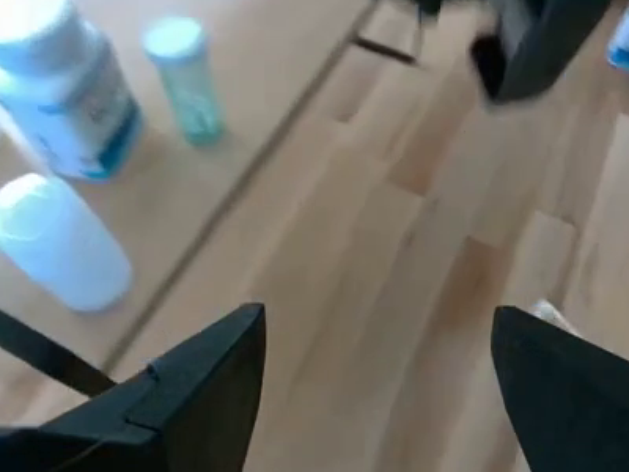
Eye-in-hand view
Need depth of the spot at pixel (18, 230) from the camera.
18.2 cm

Need depth of the spot at pixel (417, 40) from the camera.
52.2 cm

Need depth of the spot at pixel (620, 54) from the camera.
48.8 cm

Need depth of the spot at pixel (181, 453) from the camera.
6.3 cm

Need depth of the spot at pixel (371, 136) from the camera.
46.4 cm

Need depth of the spot at pixel (274, 450) from the camera.
33.8 cm

Estimate depth: the spot at pixel (32, 202).
18.6 cm

